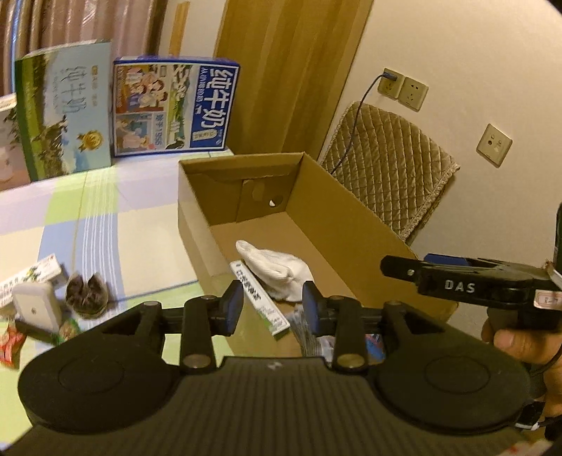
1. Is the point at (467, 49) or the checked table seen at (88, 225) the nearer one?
The checked table seen at (88, 225) is closer to the camera.
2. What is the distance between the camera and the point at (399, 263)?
206 mm, roughly.
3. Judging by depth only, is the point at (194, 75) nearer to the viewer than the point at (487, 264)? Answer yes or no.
no
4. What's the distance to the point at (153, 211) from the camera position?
I'd estimate 425 mm.
